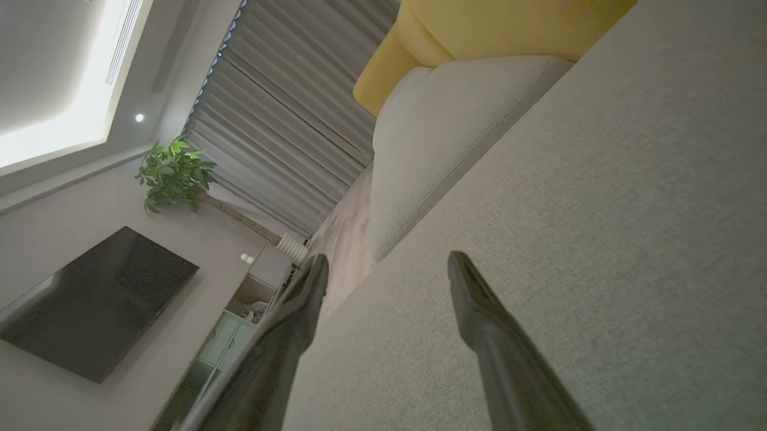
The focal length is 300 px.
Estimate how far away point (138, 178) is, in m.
3.00
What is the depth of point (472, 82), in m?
0.71
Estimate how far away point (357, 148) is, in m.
3.78
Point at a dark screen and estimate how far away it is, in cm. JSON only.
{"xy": [89, 299], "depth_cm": 202.5}
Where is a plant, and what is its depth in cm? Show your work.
Position in the image: (173, 173)
Edge pixels: (152, 211), (192, 148)
Apparent span = sqrt((192 - 152)^2 + (211 - 148)^2) = 75 px
Actual span ≈ 80.0 cm
Depth = focal length * actual span / apparent span = 300 * 80.0 / 75 = 320.0 cm
